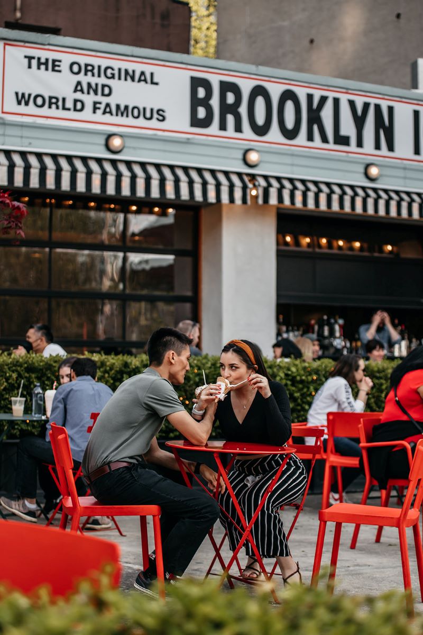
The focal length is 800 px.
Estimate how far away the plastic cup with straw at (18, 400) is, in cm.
746.5
